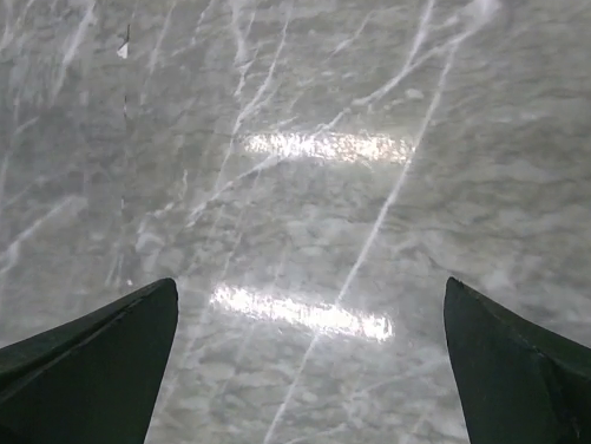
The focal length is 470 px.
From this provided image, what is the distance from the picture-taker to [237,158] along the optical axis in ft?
0.958

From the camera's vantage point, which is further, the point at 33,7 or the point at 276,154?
the point at 33,7

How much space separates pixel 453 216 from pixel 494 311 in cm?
13.6

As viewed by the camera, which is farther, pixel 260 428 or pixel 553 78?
pixel 260 428

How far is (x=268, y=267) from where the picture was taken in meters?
0.288

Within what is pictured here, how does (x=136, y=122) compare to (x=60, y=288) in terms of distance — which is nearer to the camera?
(x=136, y=122)

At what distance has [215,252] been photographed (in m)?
0.303

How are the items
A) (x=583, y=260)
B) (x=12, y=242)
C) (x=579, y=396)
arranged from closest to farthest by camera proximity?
(x=579, y=396)
(x=583, y=260)
(x=12, y=242)

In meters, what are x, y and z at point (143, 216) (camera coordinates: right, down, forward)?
(-0.105, -0.003, 0.327)

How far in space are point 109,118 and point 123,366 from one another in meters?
0.262

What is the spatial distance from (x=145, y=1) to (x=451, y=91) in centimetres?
21.1

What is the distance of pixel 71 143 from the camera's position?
35.1 cm

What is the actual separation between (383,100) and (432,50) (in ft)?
0.116

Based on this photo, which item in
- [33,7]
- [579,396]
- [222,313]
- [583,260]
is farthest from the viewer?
[33,7]

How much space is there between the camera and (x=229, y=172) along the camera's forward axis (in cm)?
29.5

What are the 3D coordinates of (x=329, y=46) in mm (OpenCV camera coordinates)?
(20, -99, 263)

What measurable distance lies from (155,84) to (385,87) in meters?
0.157

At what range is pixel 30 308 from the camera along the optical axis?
0.382 meters

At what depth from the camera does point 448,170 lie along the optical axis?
239 mm

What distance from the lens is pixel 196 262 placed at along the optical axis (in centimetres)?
31.0

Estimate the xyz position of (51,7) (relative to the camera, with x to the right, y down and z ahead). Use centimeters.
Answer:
(-17.8, -15.6, 35.1)

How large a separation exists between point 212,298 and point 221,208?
5.9cm

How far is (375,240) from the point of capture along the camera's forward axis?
258 mm
